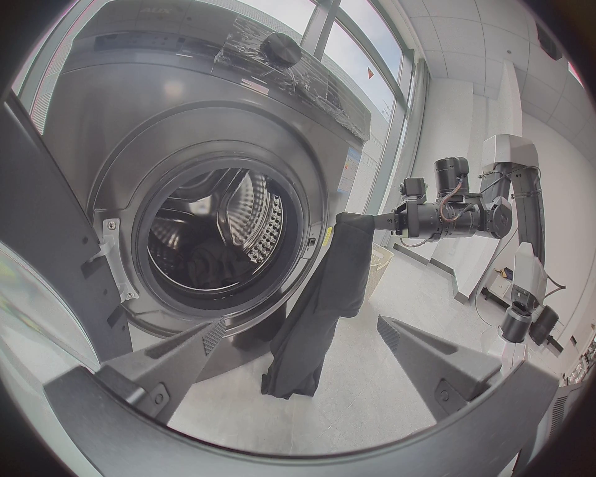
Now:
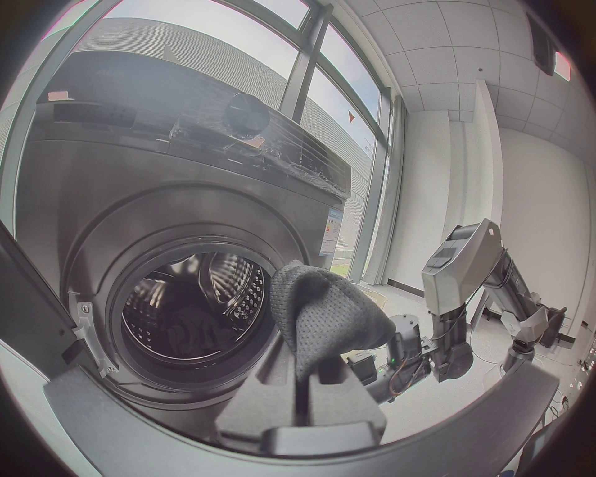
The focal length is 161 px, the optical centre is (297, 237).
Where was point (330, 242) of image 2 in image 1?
[347, 180]
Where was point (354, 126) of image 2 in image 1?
[372, 84]
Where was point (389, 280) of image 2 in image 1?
[395, 245]
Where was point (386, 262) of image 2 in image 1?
hidden
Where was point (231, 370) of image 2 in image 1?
[248, 299]
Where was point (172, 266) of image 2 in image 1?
[190, 206]
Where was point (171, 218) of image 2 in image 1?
[209, 132]
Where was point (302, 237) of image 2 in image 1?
[323, 169]
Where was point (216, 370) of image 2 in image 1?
[234, 300]
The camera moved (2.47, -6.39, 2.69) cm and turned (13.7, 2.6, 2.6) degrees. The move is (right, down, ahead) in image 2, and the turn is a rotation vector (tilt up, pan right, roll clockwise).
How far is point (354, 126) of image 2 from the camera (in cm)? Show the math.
In image 1: (372, 84)
Lens distortion: too large to triangulate
Depth by eye ≈ 144.4 cm
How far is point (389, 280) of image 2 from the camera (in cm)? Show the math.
In image 1: (395, 245)
Lens distortion: too large to triangulate
Depth by eye ≈ 216.8 cm
